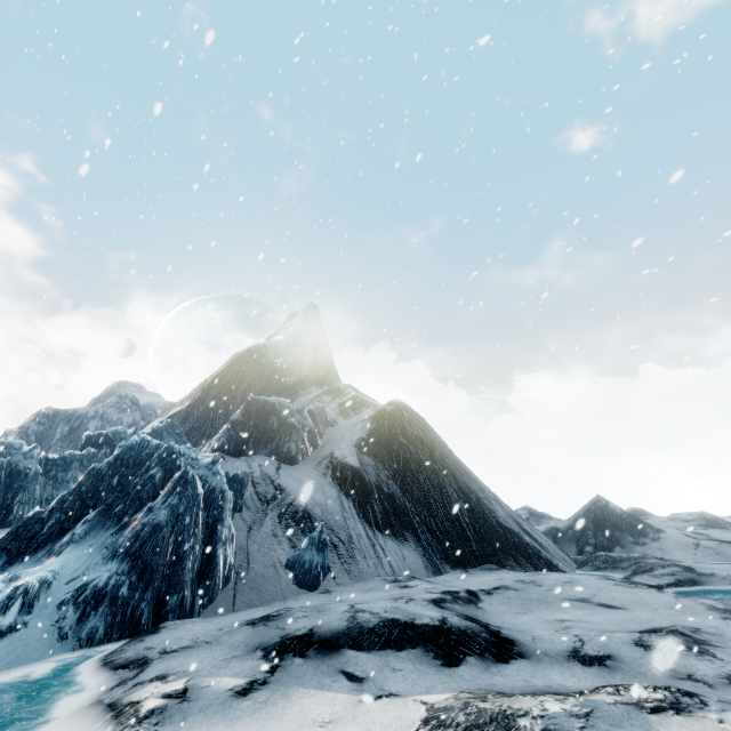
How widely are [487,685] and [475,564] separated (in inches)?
490

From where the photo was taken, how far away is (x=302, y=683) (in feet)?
18.8

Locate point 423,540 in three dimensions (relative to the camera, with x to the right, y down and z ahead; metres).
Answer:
(2.63, 7.99, 16.66)

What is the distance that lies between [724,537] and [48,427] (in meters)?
83.5

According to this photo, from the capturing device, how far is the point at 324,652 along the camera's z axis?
6.61m

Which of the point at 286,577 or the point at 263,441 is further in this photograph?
the point at 263,441

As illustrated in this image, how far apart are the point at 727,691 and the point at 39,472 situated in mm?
28716

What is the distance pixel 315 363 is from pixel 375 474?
21.8 metres

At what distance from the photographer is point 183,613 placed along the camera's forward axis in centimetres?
1023

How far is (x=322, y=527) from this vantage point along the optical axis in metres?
14.9

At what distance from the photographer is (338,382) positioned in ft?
129

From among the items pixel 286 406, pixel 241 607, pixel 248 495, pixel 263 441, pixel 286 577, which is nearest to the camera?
pixel 241 607

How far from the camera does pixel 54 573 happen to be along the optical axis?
9.59 m

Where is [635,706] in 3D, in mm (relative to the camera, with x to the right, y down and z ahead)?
(2952, 3726, 3994)

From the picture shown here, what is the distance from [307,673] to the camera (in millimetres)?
6020

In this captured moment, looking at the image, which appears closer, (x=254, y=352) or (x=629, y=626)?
(x=629, y=626)

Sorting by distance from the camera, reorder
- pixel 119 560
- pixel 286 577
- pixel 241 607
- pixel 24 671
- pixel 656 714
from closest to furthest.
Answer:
pixel 656 714 < pixel 24 671 < pixel 119 560 < pixel 241 607 < pixel 286 577

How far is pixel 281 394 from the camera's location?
1494 inches

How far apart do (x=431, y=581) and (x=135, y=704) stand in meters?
9.65

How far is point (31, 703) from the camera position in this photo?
6.23 meters

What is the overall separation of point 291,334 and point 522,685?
157ft

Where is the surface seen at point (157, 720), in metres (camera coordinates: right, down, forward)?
(-2.76, 4.69, 4.83)

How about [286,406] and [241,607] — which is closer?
[241,607]
